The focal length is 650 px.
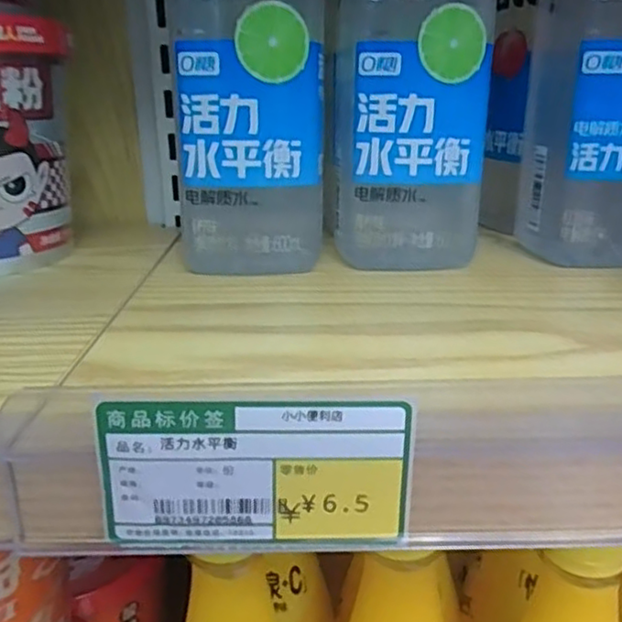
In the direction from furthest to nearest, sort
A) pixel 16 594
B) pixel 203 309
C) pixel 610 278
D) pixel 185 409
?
pixel 610 278, pixel 203 309, pixel 16 594, pixel 185 409

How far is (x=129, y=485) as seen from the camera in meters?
0.151

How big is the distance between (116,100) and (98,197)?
64 mm

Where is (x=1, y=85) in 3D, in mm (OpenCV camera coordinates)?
(-135, -98, 286)

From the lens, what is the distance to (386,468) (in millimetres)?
151

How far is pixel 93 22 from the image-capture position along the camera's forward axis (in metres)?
0.398

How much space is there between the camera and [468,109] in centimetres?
28.5

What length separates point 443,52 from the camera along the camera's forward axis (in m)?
0.273

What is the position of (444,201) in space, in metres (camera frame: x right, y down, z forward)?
(0.060, -0.050, 0.295)

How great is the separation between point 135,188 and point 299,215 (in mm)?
190

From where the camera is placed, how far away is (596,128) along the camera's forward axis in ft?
0.943

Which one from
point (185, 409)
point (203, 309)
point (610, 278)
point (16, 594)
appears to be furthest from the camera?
point (610, 278)

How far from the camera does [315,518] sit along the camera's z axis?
0.509ft

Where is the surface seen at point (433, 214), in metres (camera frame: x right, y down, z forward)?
(0.056, -0.043, 0.296)

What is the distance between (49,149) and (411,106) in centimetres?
17.4

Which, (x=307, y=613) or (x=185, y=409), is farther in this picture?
(x=307, y=613)

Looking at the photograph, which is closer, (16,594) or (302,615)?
(16,594)

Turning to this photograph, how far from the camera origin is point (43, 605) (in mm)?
230

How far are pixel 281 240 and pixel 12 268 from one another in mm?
130

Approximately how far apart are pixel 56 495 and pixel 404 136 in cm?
20.2

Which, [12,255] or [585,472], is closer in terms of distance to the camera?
[585,472]

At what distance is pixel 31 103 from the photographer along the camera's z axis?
300mm

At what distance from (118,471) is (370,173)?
0.605 feet
